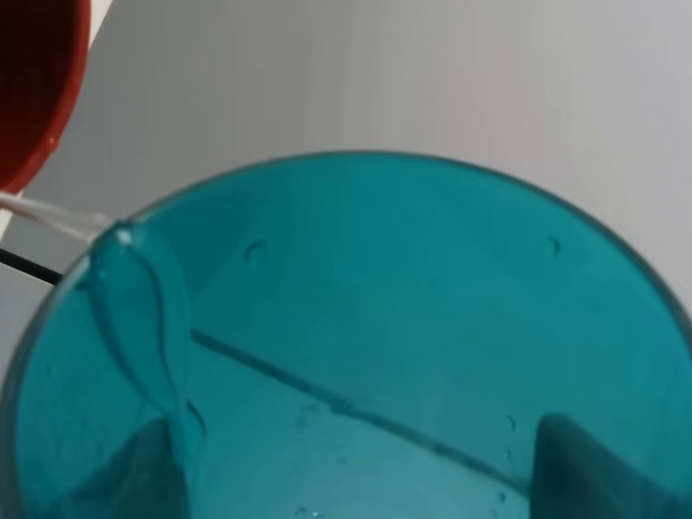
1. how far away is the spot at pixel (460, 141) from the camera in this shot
approximately 34.8 centimeters
